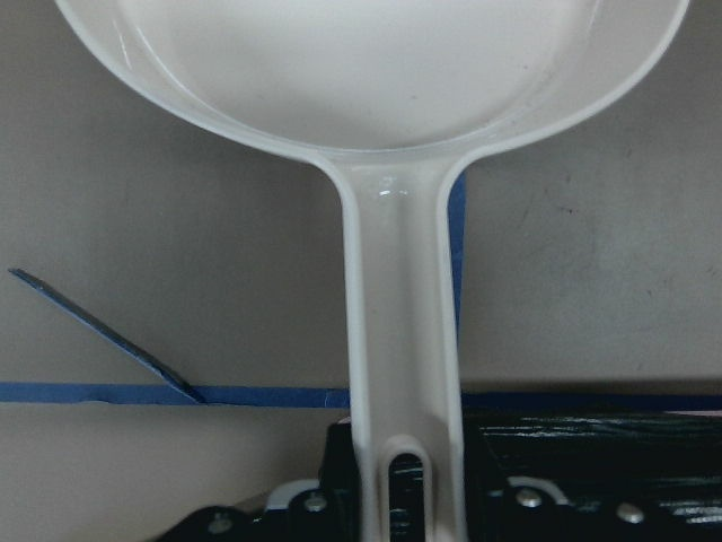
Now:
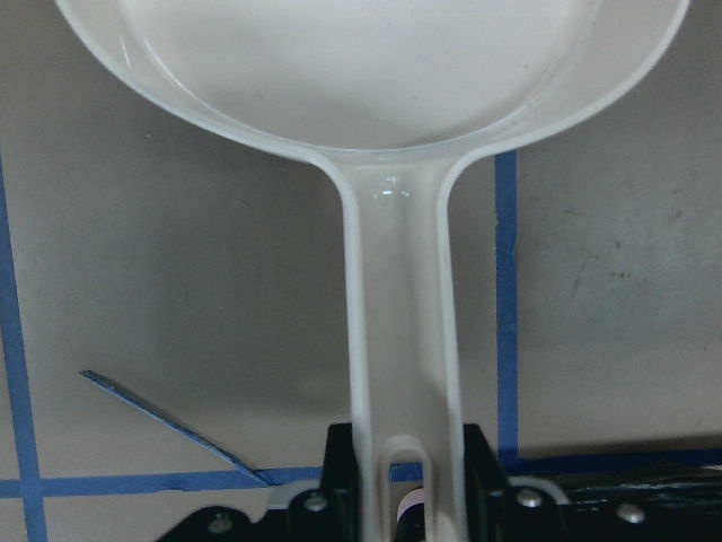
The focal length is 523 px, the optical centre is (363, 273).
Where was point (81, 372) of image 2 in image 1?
[11, 269]
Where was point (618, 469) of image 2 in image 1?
[556, 409]
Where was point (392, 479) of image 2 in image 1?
[325, 404]
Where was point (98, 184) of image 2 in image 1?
[42, 75]
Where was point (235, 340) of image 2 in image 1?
[173, 248]
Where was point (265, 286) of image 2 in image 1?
[208, 194]
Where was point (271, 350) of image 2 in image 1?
[209, 261]
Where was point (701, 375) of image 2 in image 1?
[644, 319]
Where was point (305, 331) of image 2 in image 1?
[245, 244]
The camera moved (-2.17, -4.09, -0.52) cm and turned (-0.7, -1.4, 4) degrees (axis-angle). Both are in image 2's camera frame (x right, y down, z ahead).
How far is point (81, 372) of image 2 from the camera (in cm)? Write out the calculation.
Match in image 1: (11, 269)
Lens distortion: small
Corrected for the turn = (11, 269) rotated by (0.7, 1.4, -4) degrees = (30, 286)
Shift in y = 286 - 372 = -86 px
Pixels from centre = 286 - 273 = 13 px
Depth = (focal length * move down - pixels from centre * move ahead) / shift = (523 * (-4.09) - 13 * (-0.52)) / (-86) = (-2139.07 - (-6.76)) / (-86) = -2132.31 / (-86) = 24.8 cm
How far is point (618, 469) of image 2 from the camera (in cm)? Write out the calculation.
Match in image 1: (556, 409)
Lens distortion: small
Corrected for the turn = (556, 409) rotated by (0.7, 1.4, -4) degrees = (579, 389)
Shift in y = 389 - 469 = -80 px
Pixels from centre = 389 - 273 = 116 px
Depth = (focal length * move down - pixels from centre * move ahead) / shift = (523 * (-4.09) - 116 * (-0.52)) / (-80) = (-2139.07 - (-60.32)) / (-80) = -2078.75 / (-80) = 26.0 cm
